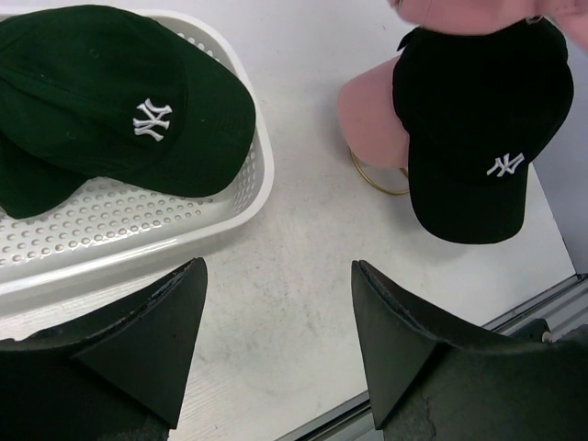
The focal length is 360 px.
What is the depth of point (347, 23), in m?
0.592
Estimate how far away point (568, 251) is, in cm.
73.7
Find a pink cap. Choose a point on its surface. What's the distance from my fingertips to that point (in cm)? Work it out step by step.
Where the fingertips would meet: pixel (279, 266), depth ≈ 14.9 cm
Pink cap: pixel (374, 133), depth ≈ 44.9 cm
Forward = object depth − fingertip depth = 44.9 − 14.9 = 30.0 cm
Right of the fingertips ≈ 10.7 cm
Down from the fingertips ≈ -13.0 cm
Straight-line distance = √(forward² + right² + down²) = √(30.0² + 10.7² + (-13.0)²) = 34.4 cm
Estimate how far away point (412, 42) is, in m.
0.376
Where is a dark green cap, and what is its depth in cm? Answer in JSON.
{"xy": [108, 96], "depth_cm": 28.6}
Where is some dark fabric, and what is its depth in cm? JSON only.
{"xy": [479, 100], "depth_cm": 35.0}
